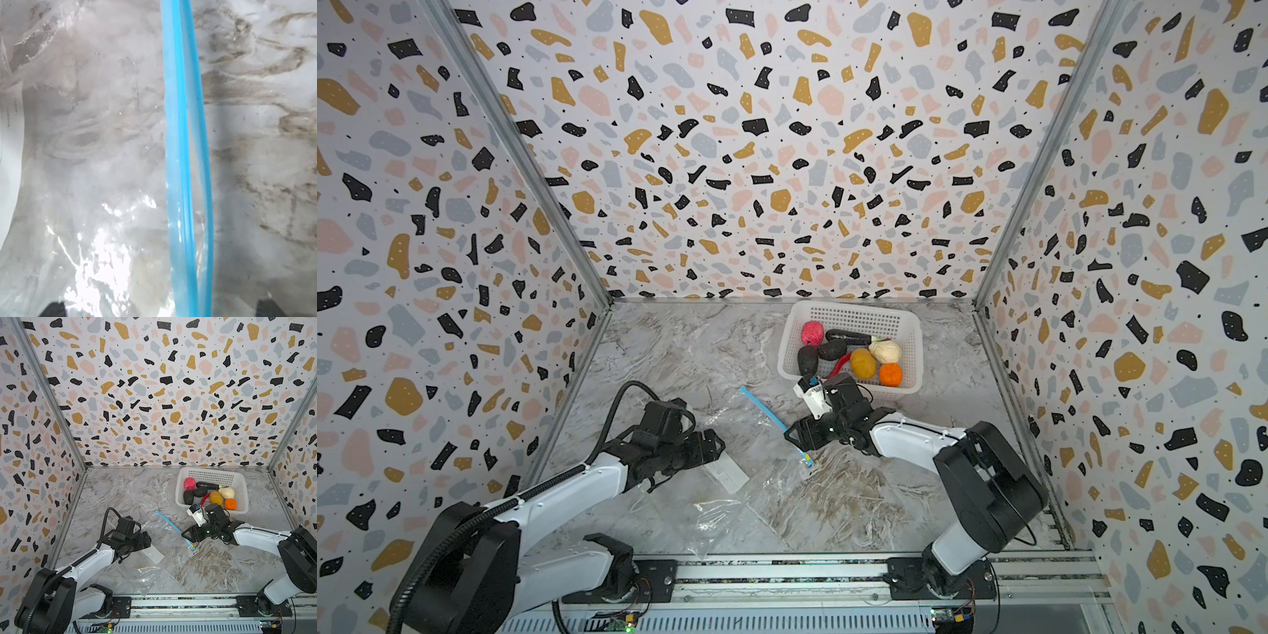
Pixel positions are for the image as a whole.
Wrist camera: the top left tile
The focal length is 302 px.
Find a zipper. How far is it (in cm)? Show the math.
Position in the image: (185, 139)
Edge pixels: (167, 161), (209, 158)
Span in the image = √((209 − 167)² + (161 − 158)²) = 42 px
Real span ≈ 2.4 cm
Distance = focal length × real span ÷ span in the image = 302 × 2.4 ÷ 42 = 17.3 cm
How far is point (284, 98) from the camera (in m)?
0.15
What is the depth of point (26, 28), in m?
0.27
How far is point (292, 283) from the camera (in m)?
0.13
